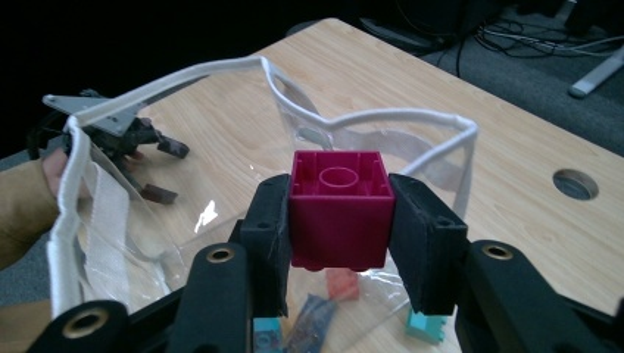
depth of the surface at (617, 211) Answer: Looks like 0.370 meters.
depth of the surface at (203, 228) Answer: Looks like 0.392 meters.
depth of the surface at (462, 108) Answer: Looks like 0.493 meters.
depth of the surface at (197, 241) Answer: Looks like 0.381 meters.
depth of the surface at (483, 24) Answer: Looks like 1.779 meters.
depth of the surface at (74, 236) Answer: Looks like 0.171 meters.
